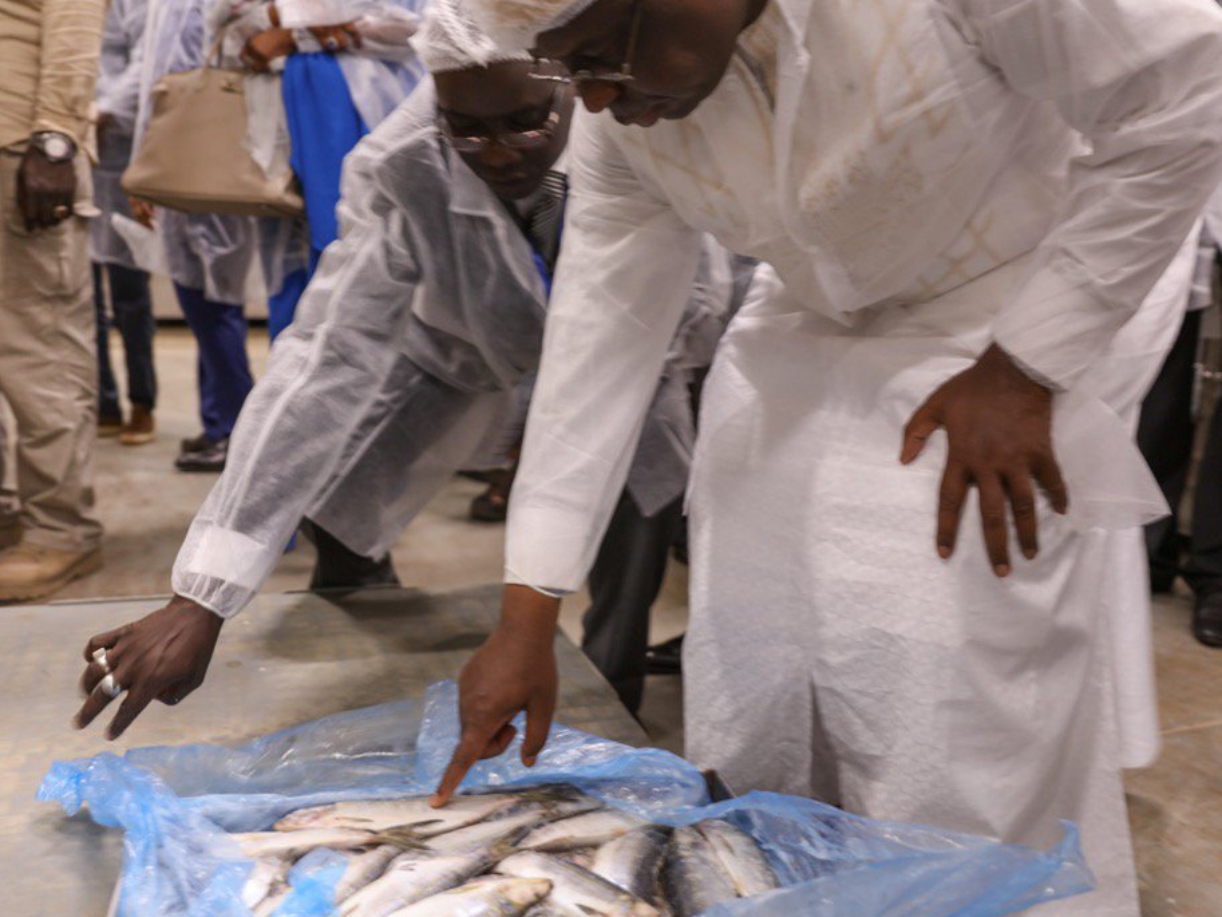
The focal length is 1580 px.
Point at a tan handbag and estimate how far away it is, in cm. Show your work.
Position in the image: (205, 151)
Endpoints: (154, 87), (281, 216)
Apparent span = √((281 − 154)² + (216 − 87)²) = 181 px
Physical span ≈ 35.2 cm
Distance = focal length × physical span ÷ apparent span = 1580 × 35.2 ÷ 181 = 307.3 cm
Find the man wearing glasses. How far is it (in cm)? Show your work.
Position in the image: (407, 367)
Endpoints: (110, 738), (572, 95)
Apparent span = √((572 − 110)² + (738 − 95)²) = 792 px
Physical span ≈ 111.1 cm
Distance = focal length × physical span ÷ apparent span = 1580 × 111.1 ÷ 792 = 221.6 cm
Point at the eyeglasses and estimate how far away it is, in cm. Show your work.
Position in the image: (505, 135)
Endpoints: (446, 141), (558, 126)
Apparent span = √((558 − 446)² + (141 − 126)²) = 113 px
Physical span ≈ 15.3 cm
Distance = focal length × physical span ÷ apparent span = 1580 × 15.3 ÷ 113 = 213.9 cm
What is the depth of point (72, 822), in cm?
183.0
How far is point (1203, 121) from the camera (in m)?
1.534
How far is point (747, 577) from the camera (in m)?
1.824
